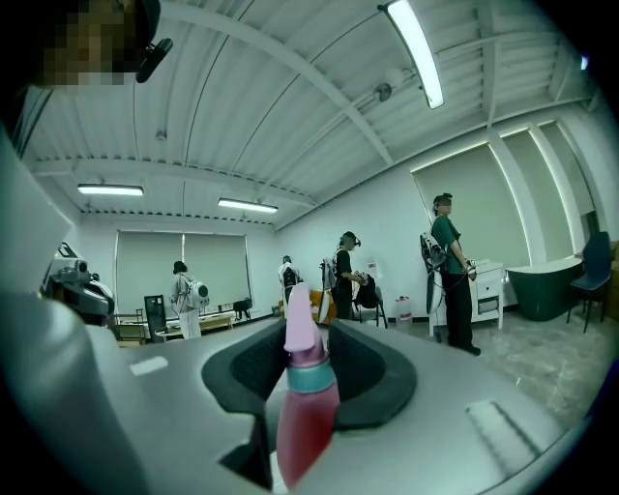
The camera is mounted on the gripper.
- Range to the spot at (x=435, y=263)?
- 1.22 m.
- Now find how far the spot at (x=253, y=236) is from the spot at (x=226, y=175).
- I get 2.50 m.
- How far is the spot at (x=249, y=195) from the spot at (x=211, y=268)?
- About 2.24 m apart.
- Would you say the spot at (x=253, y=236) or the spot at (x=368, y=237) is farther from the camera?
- The spot at (x=253, y=236) is further away.
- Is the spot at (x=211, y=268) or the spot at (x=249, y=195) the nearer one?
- The spot at (x=249, y=195).
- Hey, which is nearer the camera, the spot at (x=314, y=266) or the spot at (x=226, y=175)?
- The spot at (x=226, y=175), it seems.
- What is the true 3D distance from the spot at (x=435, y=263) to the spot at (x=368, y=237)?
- Looks like 1.56 m.
